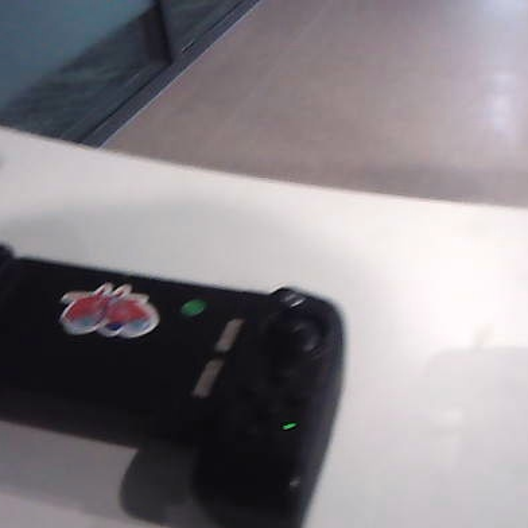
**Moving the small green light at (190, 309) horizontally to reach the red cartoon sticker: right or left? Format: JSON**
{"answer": "left"}

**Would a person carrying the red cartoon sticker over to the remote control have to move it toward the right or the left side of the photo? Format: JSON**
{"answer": "right"}

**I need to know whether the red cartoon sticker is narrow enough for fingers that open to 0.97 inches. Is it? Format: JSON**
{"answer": false}

